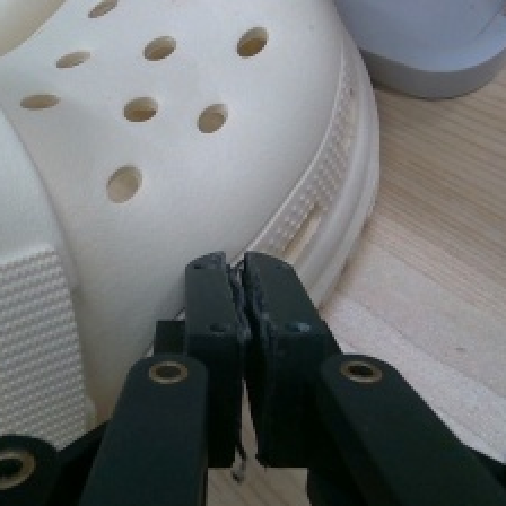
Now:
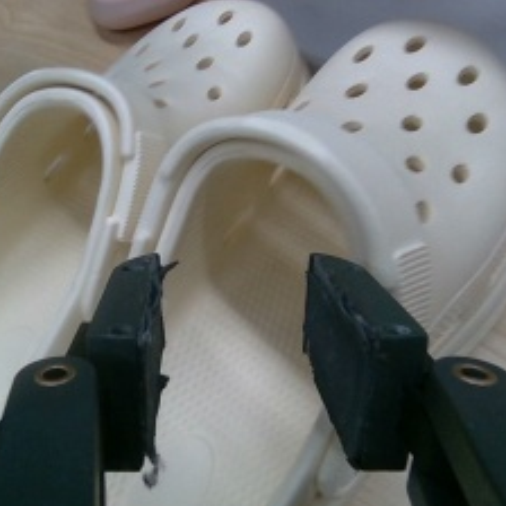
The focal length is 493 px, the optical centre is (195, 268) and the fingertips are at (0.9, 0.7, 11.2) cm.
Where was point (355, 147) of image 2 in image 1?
out of view
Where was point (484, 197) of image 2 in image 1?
[243, 151]
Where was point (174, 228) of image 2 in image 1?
out of view
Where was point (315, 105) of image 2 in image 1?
[50, 29]
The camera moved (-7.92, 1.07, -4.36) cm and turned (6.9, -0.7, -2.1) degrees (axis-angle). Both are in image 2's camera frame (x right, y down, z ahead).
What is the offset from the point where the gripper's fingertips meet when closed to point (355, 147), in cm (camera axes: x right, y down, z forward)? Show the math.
In image 1: out of view, so can't triangulate
Estimated depth: about 12.1 cm
Right of the camera = (x - centre x) * depth / focal length = (355 - 195) * 12.1 / 493 = 3.9 cm
Down from the camera = (y - centre y) * depth / focal length = (147 - 268) * 12.1 / 493 = -3.0 cm
From the fingertips = (right, down, depth) - fingertips = (3.9, -3.0, 12.1) - (0.9, 0.7, 11.2) = (3.0, -3.7, 0.9) cm
Between the fingers? no
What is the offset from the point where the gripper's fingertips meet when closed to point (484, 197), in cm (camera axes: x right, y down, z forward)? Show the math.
In image 1: (243, 151)
Lens distortion: small
Without the rotation = (243, 151) rotated by (-6.9, 0.7, 2.1) degrees = (251, 214)
Disparity in x = 251 - 484 = -233 px
Pixels from centre = 251 - 195 = 56 px
Depth = (focal length * move right - pixels from centre * move ahead) / disparity = (493 * (-7.92) - 56 * (-4.36)) / (-233) = (-3904.56 - (-244.16)) / (-233) = -3660.4 / (-233) = 15.7 cm
Right of the camera = (x - centre x) * depth / focal length = (484 - 195) * 15.7 / 493 = 9.2 cm
Down from the camera = (y - centre y) * depth / focal length = (197 - 268) * 15.7 / 493 = -2.3 cm
From the fingertips = (right, down, depth) - fingertips = (9.2, -2.3, 15.7) - (0.9, 0.7, 11.2) = (8.3, -3.0, 4.5) cm
Between the fingers? no
